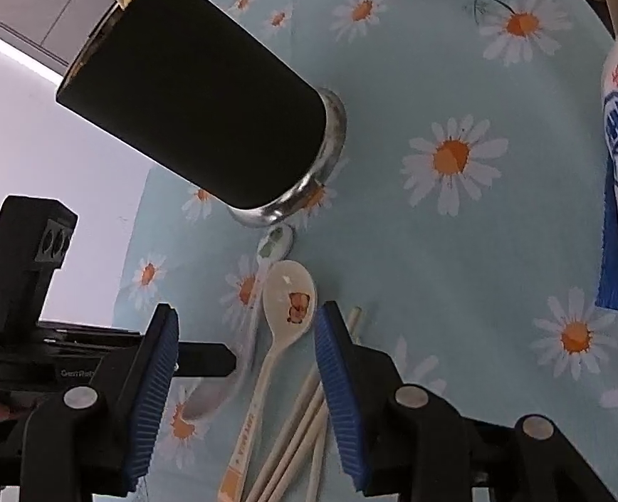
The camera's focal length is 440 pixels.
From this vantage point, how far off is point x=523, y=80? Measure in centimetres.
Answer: about 20.6 cm
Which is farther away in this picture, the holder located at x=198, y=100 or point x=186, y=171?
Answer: point x=186, y=171
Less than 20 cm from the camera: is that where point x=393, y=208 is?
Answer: no
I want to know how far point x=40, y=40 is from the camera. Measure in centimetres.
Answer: about 125.9 cm
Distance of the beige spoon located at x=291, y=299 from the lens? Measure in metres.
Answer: about 0.259 m
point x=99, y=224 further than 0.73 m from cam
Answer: yes
